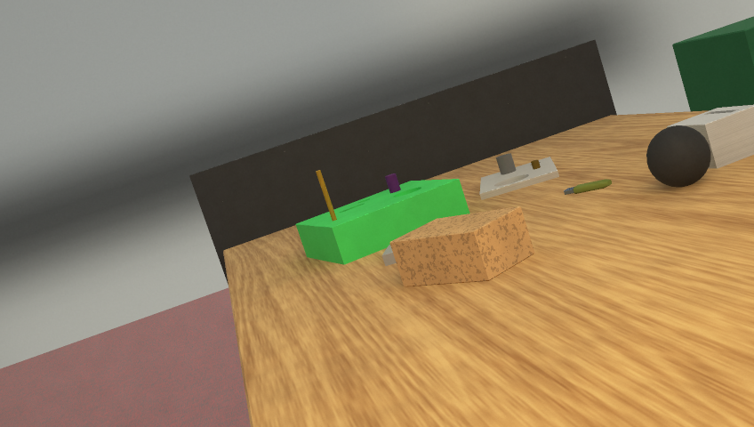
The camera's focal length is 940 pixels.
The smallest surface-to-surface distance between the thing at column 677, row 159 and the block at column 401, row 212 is 0.257 m.
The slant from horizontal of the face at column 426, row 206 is 90 deg.
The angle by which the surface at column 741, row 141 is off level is 90 deg.
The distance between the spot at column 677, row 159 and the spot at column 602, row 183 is 0.147 m.
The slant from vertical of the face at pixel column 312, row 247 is 0 deg.
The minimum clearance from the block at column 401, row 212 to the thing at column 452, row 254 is 0.186 m.
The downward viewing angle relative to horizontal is 8 deg.
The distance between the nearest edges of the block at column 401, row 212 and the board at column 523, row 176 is 0.049 m.
